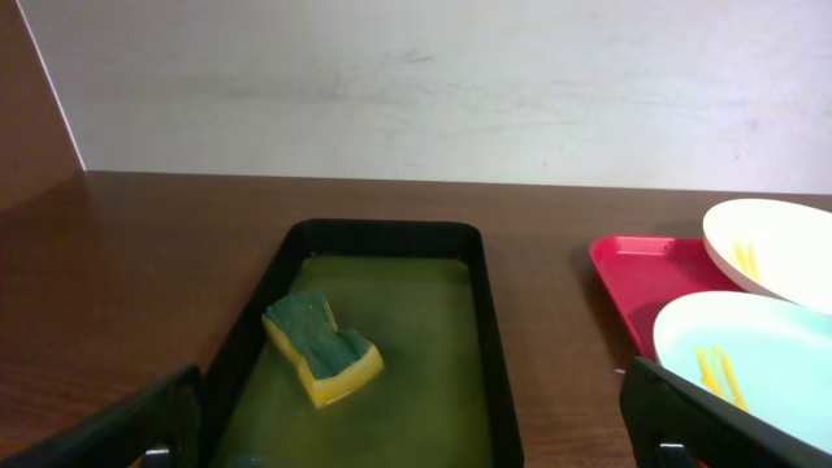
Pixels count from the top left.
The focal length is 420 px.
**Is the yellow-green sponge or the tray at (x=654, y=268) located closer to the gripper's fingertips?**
The yellow-green sponge.

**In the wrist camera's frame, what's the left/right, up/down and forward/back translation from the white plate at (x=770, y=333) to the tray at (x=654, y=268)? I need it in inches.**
1.9 inches to the left, 1.8 inches up, 3.3 inches forward.

